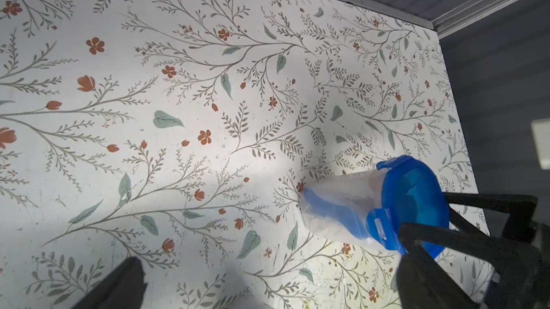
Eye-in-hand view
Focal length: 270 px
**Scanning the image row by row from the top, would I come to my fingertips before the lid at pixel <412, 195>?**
no

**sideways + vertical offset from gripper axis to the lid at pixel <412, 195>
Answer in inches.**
5.1 in to the right, then 3.0 in down

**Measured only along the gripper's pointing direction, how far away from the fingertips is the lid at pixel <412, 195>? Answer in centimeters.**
roughly 12.0 cm

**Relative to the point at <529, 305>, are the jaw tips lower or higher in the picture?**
higher

